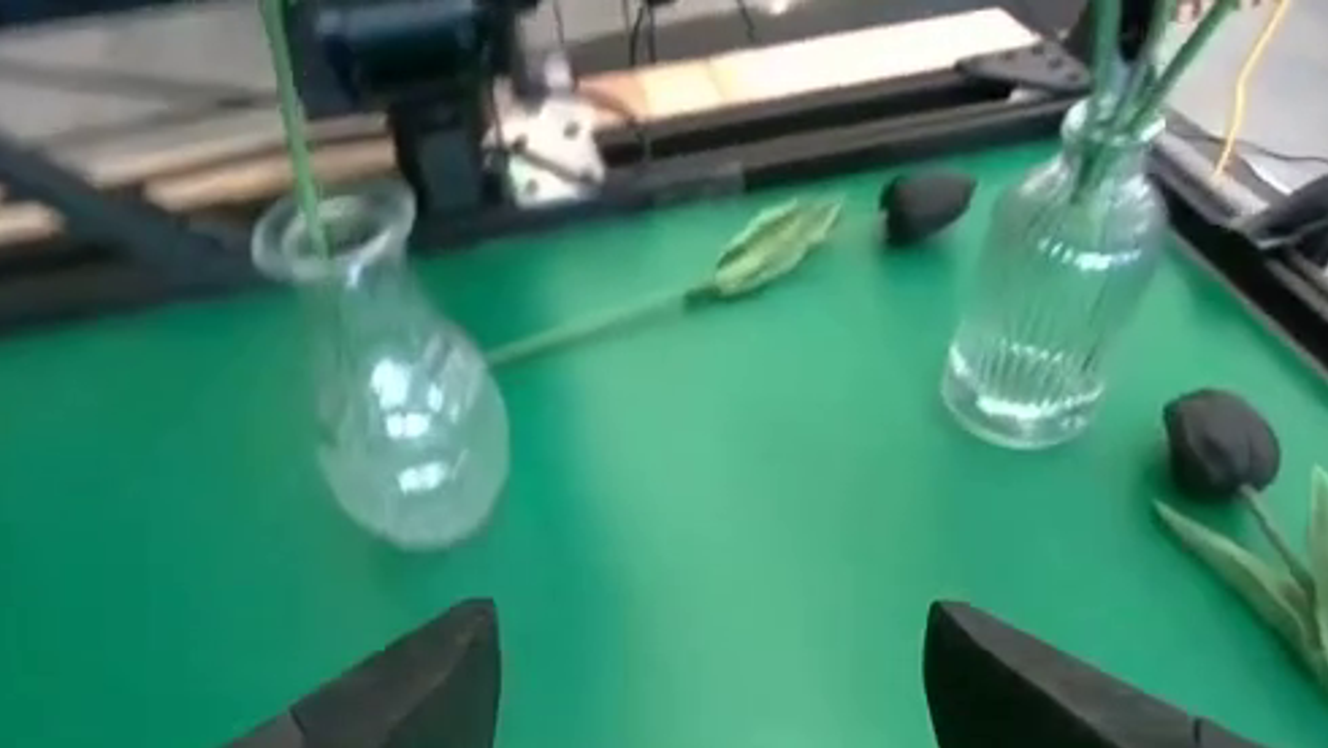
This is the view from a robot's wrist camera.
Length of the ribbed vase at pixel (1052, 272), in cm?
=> 12.5
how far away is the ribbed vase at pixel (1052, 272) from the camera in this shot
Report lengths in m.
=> 0.317
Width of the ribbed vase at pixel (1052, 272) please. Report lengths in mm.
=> 58
